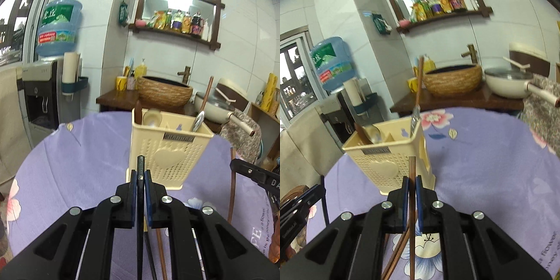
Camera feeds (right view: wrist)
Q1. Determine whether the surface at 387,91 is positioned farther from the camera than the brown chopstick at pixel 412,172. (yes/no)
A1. yes

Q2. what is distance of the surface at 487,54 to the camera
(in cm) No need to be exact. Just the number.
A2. 73

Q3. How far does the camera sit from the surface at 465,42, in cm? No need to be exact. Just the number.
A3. 74

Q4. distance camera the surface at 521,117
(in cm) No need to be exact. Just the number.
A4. 50

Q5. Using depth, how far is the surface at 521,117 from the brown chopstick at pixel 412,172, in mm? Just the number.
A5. 644

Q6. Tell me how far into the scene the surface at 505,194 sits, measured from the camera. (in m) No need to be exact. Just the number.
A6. 0.20

